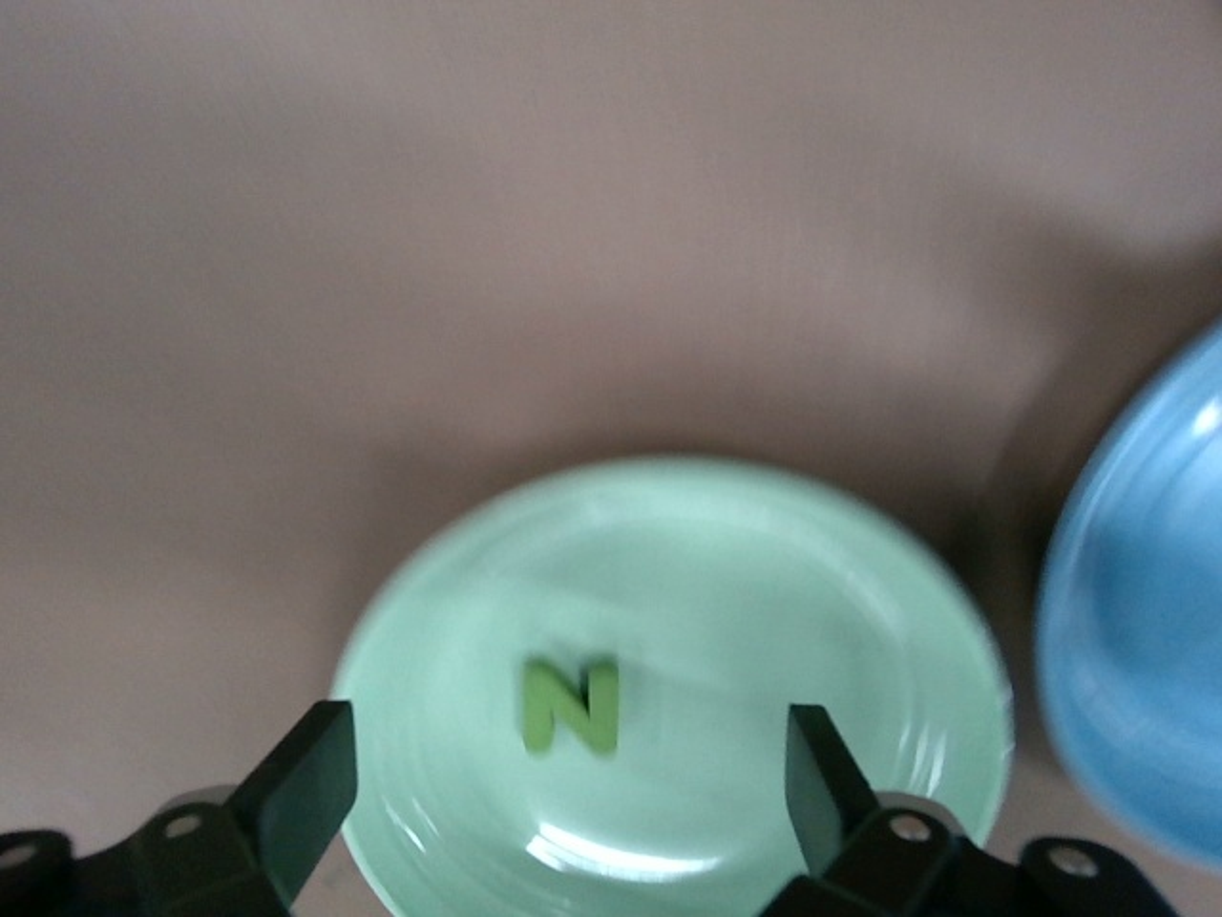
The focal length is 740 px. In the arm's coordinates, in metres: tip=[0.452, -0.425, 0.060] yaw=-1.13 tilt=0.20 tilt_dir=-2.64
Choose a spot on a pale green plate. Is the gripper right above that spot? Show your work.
Pale green plate: pixel (764, 595)
Where the gripper would land: (580, 611)
Offset right in the picture ≈ 0.056 m
Offset up in the picture ≈ 0.004 m
Picture right, in the arm's axes = (cos(yaw), sin(yaw)) = (cos(-1.13), sin(-1.13)) = (0.427, -0.904)
Picture up, in the arm's axes = (-sin(yaw), cos(yaw)) = (0.904, 0.427)
Move = offset right × picture right + offset up × picture up = 0.056 × (0.427, -0.904) + 0.004 × (0.904, 0.427) = (0.028, -0.049) m
Target = tip + move = (0.452, -0.425) + (0.028, -0.049) = (0.480, -0.474) m
Distance to move = √(0.028² + (-0.049)²) = 0.056 m
Lined up (within 0.02 m)? 0.056 ≥ 0.02, so no
